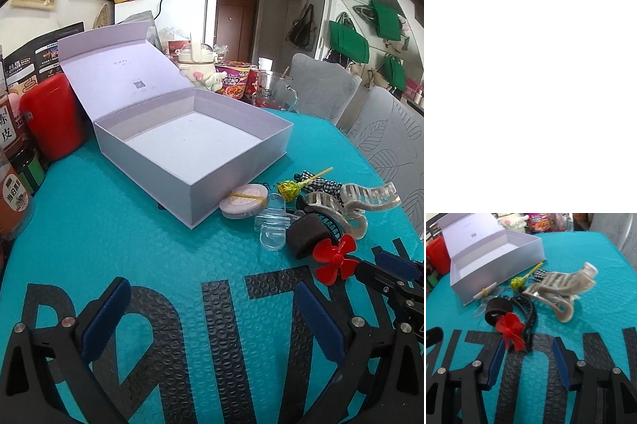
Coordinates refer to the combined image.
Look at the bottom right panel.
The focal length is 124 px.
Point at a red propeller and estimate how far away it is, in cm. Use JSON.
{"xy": [511, 330], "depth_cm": 14.7}
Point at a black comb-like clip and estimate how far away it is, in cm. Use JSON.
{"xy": [529, 314], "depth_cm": 16.7}
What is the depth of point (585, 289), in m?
0.113
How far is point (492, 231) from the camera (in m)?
0.372
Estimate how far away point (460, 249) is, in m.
0.347
